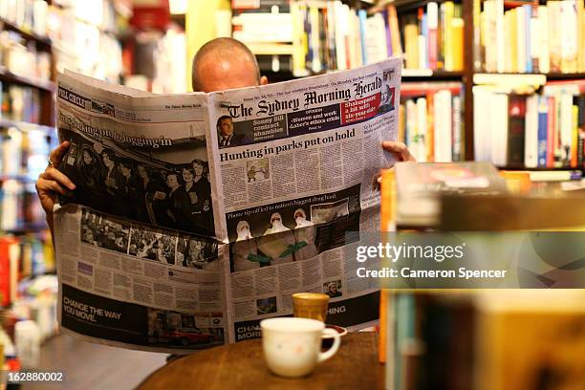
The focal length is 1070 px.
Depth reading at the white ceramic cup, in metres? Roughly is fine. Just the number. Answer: 1.6
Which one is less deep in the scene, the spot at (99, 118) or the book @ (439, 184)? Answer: book @ (439, 184)
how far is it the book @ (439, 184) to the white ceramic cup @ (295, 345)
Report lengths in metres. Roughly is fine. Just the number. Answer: 0.3
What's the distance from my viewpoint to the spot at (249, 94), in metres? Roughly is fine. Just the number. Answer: 2.0
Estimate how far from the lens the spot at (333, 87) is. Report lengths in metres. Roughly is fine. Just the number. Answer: 2.0
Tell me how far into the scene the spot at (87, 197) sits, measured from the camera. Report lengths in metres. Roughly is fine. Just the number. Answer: 2.1
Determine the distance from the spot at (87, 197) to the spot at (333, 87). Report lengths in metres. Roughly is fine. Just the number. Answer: 0.5
